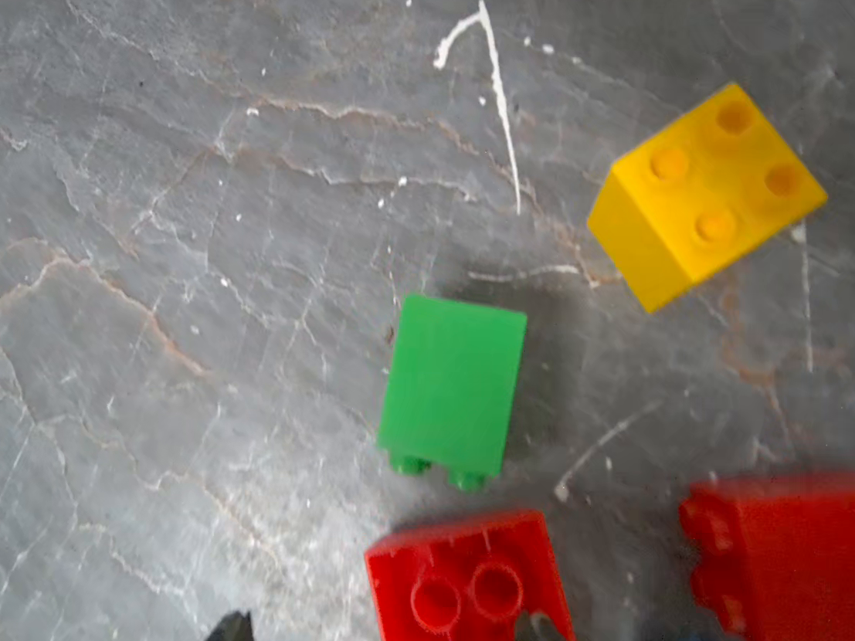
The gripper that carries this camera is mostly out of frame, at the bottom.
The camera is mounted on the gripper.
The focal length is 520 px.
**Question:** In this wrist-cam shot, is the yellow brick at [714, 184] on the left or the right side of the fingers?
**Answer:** Right.

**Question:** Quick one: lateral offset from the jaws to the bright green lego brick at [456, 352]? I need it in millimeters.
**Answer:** Right: 15 mm.

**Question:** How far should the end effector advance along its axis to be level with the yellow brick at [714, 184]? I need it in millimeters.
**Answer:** 55 mm.

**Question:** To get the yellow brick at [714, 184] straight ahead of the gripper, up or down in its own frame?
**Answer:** Up.

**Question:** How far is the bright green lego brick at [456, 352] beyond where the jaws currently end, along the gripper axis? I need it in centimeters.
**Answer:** 5.3 cm.

